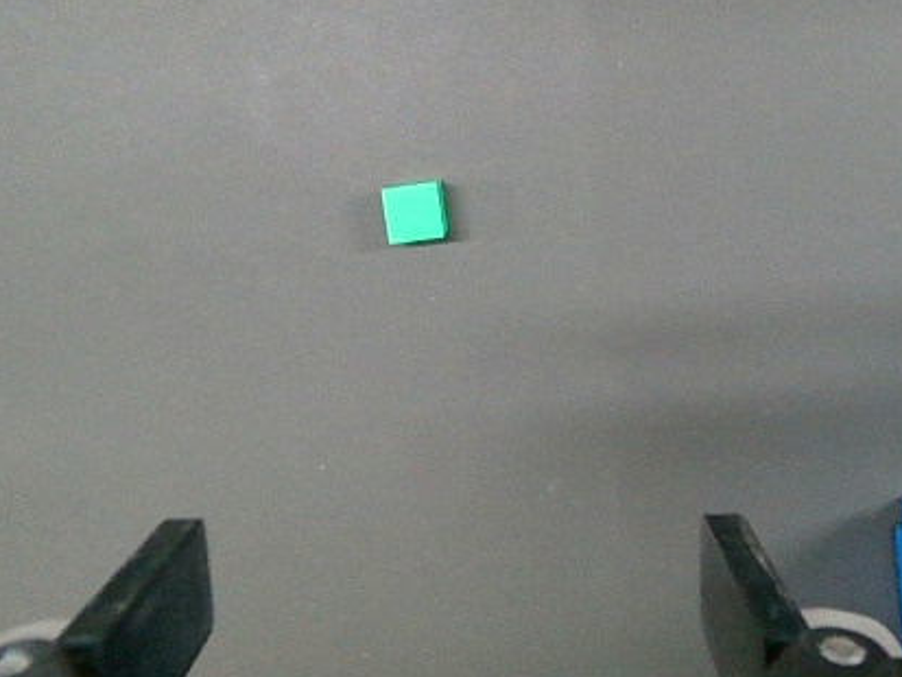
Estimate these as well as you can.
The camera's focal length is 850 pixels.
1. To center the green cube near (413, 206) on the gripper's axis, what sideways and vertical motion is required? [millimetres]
Move 51 mm to the left and 60 mm up.
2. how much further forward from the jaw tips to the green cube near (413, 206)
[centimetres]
37.2 cm ahead.
